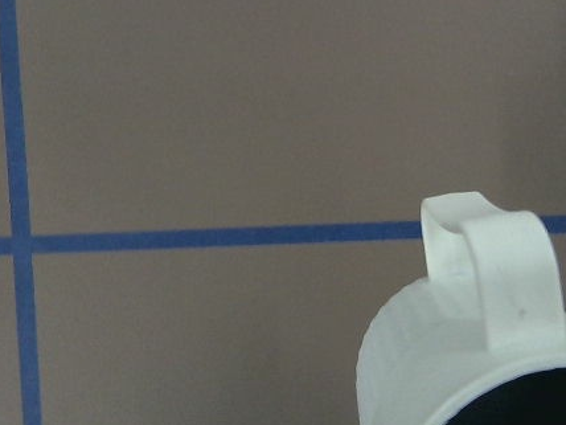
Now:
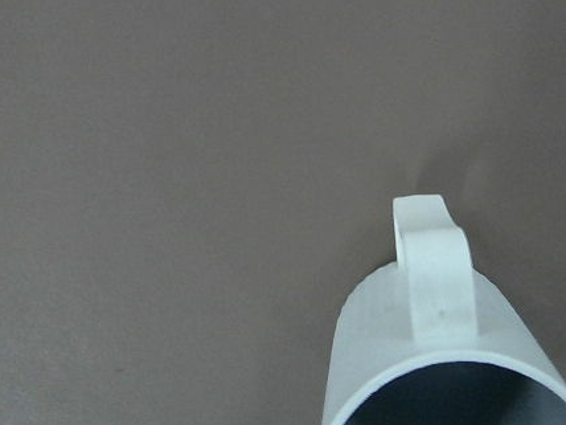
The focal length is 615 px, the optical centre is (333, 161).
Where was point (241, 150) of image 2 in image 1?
[298, 399]
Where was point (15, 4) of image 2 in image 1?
[123, 293]
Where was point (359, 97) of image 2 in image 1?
hidden
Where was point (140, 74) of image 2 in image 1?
[220, 343]
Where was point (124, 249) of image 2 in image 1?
out of view
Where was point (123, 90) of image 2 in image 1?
[207, 356]
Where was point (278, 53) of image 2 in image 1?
[326, 325]
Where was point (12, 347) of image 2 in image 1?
out of view
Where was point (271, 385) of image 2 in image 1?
out of view
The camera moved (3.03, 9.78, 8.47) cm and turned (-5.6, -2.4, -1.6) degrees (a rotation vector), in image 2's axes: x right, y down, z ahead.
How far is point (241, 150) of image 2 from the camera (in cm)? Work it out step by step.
In image 1: (298, 399)
Lens distortion: small
Corrected for the turn = (298, 399) rotated by (5.6, 2.4, 1.6) degrees = (319, 331)
Parallax in y = 331 - 150 = 181 px
Pixels from centre = 331 - 161 = 170 px
Depth = (focal length · move down - pixels from centre · move ahead) / parallax = (615 · 9.78 - 170 · 8.47) / 181 = (6014.7 - 1439.9) / 181 = 4574.8 / 181 = 25.3 cm
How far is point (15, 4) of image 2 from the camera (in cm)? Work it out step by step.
In image 1: (123, 293)
Lens distortion: small
Corrected for the turn = (123, 293) rotated by (5.6, 2.4, 1.6) degrees = (152, 225)
Parallax in y = 225 - 4 = 221 px
Pixels from centre = 225 - 161 = 64 px
Depth = (focal length · move down - pixels from centre · move ahead) / parallax = (615 · 9.78 - 64 · 8.47) / 221 = (6014.7 - 542.08) / 221 = 5472.62 / 221 = 24.8 cm
